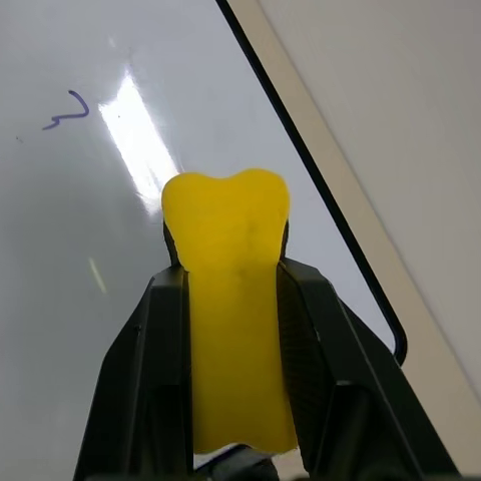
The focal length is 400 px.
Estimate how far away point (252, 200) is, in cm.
9.9
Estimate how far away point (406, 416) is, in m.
0.06
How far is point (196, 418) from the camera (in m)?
0.08
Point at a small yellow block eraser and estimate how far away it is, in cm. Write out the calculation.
Pixel: (224, 222)
Opposite edges: (224, 178), (233, 442)
Size in pixels = sqrt((233 - 224)^2 + (442 - 178)^2) = 264 px
True size ≈ 6.0 cm
Depth = focal length * true size / size in pixels = 400 * 6.0 / 264 = 9.1 cm
